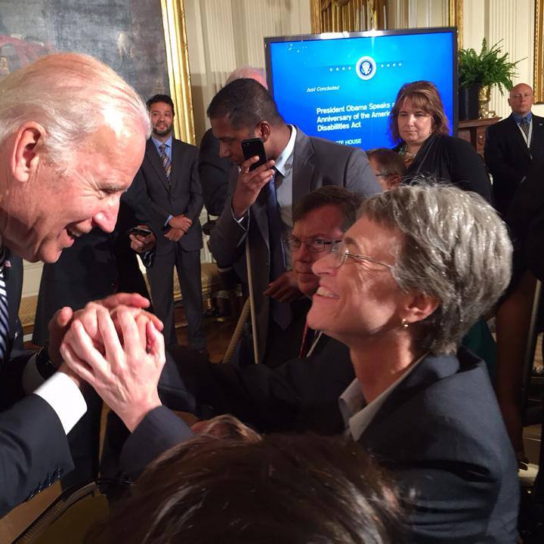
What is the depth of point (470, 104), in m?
6.629
